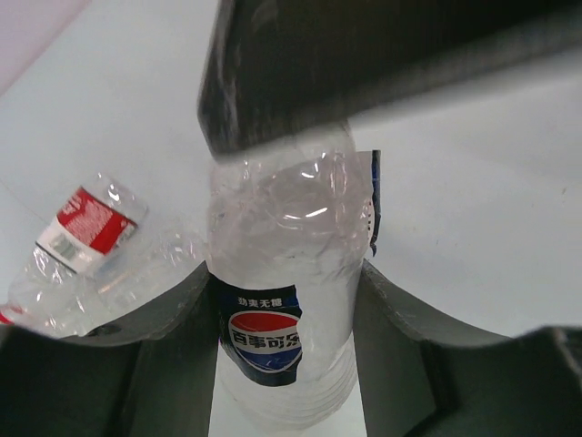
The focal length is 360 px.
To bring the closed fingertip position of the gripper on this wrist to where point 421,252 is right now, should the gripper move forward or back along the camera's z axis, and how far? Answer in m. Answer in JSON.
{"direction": "forward", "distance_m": 0.131}

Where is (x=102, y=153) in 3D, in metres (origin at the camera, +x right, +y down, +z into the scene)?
(-0.221, -0.078, 0.407)

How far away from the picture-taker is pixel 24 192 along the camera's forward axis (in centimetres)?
41.7

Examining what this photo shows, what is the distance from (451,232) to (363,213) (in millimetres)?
202

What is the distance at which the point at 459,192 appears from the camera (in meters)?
0.290

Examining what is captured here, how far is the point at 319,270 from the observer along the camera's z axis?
0.347 feet

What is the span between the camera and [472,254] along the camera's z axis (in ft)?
0.888

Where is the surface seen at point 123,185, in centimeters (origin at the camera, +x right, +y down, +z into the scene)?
(-18.5, -3.9, 38.3)

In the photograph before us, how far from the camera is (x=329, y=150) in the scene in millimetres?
100

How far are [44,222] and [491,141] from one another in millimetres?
461

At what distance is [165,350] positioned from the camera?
2.94 inches

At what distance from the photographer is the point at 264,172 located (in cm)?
9.9

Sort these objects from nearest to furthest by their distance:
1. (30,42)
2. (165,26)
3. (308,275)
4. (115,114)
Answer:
(308,275), (115,114), (165,26), (30,42)

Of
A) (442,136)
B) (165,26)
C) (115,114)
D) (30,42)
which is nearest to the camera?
(442,136)

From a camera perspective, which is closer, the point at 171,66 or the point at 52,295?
the point at 52,295

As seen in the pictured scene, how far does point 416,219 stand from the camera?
0.291 m

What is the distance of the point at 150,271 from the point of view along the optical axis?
0.335 meters

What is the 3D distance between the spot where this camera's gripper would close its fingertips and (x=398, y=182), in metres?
0.188

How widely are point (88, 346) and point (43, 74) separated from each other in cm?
58.6

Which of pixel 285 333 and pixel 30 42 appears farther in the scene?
pixel 30 42

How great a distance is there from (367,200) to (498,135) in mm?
250

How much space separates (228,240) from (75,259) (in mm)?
273

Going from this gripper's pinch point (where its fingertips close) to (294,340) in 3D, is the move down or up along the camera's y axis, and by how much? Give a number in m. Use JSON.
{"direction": "down", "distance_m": 0.022}

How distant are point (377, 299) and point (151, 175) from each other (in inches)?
13.22

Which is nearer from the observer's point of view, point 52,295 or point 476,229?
point 476,229

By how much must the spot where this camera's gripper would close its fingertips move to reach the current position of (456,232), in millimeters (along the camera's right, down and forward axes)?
(130, -9, 130)

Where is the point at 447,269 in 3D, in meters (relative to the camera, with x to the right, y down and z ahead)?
(0.118, 0.037, 0.271)
